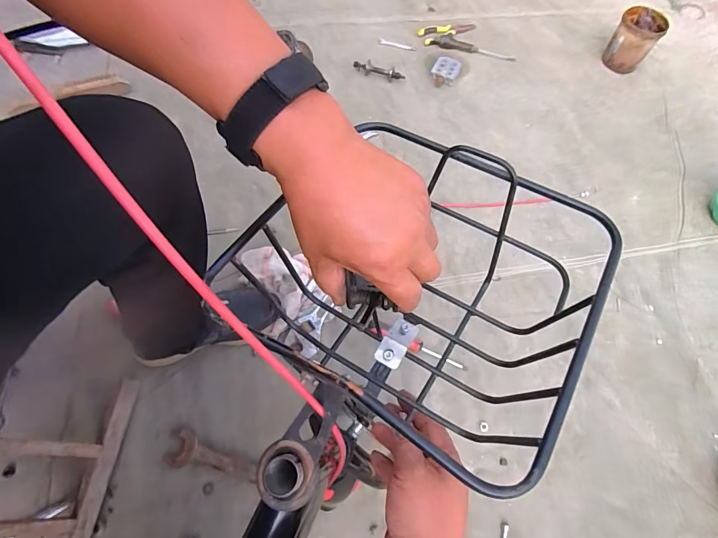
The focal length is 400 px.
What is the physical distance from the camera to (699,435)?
0.713 m

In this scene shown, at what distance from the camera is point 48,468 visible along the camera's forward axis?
0.666 meters

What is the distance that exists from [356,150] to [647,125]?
45.36 inches

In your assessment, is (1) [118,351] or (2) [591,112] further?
(2) [591,112]

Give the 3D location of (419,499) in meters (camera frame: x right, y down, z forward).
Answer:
(0.046, 0.174, 0.302)

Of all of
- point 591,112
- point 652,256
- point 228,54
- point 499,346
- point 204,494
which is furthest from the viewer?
point 591,112

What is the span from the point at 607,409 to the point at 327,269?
71.1 cm

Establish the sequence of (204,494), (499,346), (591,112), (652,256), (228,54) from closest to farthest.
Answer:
(228,54)
(204,494)
(499,346)
(652,256)
(591,112)

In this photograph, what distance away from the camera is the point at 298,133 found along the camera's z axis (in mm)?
246

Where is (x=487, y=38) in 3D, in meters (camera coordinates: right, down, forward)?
(0.392, -0.700, 1.201)

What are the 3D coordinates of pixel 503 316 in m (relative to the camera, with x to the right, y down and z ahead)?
(0.301, 0.098, 0.816)

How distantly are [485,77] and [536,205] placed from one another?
438 millimetres

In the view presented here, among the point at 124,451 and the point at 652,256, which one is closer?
the point at 124,451

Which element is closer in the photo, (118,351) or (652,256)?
(118,351)

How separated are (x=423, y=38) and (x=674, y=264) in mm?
902

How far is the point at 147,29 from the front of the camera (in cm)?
22.4

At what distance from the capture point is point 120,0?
0.215 meters

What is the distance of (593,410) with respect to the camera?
0.743m

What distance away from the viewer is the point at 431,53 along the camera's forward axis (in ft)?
3.784

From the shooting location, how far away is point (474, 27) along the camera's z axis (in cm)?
121.8

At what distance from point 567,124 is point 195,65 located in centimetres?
108.6

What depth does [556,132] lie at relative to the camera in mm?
1042

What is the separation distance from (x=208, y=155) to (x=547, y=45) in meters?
1.044
